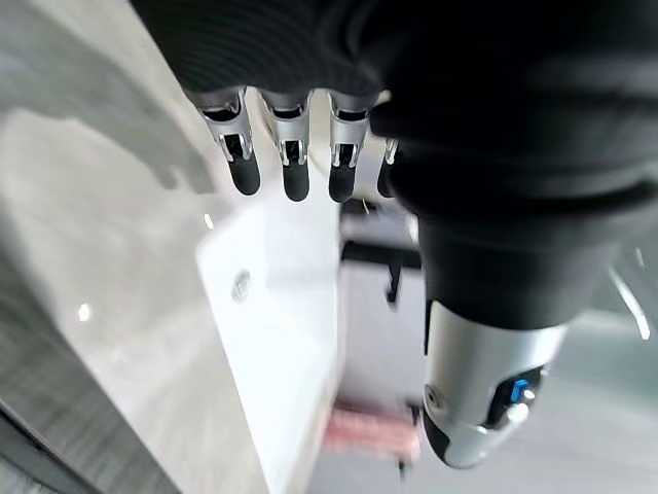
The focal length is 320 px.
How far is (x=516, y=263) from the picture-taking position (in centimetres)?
6.5

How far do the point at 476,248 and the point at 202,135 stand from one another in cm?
19.7

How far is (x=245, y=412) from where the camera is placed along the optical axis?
335 mm

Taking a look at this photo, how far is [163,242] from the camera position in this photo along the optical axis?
18.8 centimetres

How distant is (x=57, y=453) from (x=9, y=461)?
1.8 cm

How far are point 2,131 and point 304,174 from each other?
112mm

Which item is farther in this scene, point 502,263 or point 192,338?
point 192,338

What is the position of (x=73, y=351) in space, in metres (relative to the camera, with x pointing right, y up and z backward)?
(-0.118, -0.038, -0.145)

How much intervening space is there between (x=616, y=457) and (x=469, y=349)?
1.185 meters

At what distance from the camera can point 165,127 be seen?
0.177 m

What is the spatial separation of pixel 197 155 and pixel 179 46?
0.150 meters

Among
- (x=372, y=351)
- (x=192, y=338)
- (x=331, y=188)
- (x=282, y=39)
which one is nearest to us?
(x=282, y=39)

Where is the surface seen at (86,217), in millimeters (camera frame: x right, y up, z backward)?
(-109, 22, -142)

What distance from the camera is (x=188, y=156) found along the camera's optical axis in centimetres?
19.8

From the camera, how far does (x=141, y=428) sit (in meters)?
0.194

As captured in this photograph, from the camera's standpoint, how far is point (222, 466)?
0.989 feet

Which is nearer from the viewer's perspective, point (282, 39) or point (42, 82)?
point (282, 39)

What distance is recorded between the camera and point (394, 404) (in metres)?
0.956

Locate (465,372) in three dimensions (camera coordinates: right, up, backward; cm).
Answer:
(3.6, -2.9, -8.9)

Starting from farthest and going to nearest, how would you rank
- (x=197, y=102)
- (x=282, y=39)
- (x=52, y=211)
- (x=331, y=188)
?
(x=331, y=188) > (x=52, y=211) > (x=197, y=102) > (x=282, y=39)

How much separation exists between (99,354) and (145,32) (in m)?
0.158

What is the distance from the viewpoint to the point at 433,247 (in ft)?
0.247

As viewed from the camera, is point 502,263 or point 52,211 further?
point 52,211
